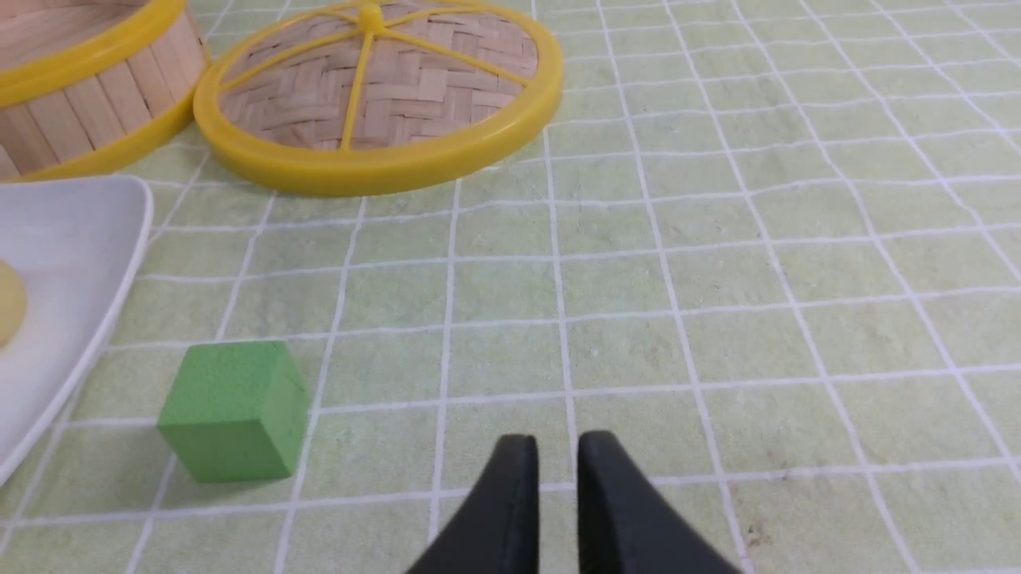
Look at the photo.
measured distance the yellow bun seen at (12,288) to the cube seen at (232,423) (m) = 0.14
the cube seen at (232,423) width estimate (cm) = 5
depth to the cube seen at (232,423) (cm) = 23
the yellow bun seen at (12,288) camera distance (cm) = 30
